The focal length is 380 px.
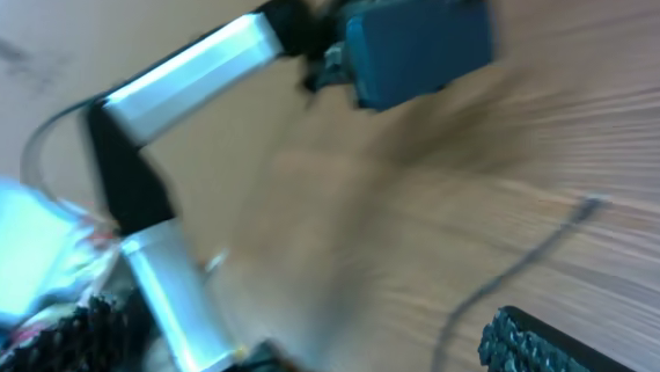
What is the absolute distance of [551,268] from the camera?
36.3cm

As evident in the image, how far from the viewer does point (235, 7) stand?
98.4cm

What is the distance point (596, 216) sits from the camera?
35.5 centimetres

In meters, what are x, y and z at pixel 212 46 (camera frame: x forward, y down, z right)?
(0.367, -0.138, -0.117)

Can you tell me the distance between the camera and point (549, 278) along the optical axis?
0.360 metres

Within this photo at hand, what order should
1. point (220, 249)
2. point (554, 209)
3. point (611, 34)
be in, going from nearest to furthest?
point (554, 209)
point (611, 34)
point (220, 249)

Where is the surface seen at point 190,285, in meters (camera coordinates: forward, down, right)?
(0.398, 0.108, -0.151)

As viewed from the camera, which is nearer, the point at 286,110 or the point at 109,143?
the point at 109,143

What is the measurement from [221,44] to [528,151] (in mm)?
359

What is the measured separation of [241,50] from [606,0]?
43.5cm

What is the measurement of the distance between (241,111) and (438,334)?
0.738m

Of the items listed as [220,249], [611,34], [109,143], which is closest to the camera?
[109,143]

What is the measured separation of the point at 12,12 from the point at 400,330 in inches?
39.47

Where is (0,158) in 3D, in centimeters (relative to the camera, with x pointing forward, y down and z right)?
(82.2, -6.4, -75.9)

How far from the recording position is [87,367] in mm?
77

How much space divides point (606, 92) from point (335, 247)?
1.361 ft

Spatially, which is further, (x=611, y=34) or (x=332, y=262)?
(x=332, y=262)

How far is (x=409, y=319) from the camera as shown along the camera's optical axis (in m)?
0.455

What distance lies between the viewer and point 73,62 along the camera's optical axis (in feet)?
2.771

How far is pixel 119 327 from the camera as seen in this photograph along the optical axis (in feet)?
0.298

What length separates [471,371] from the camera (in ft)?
1.223

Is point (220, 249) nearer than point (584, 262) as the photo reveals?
No

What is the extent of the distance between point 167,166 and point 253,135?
230 millimetres
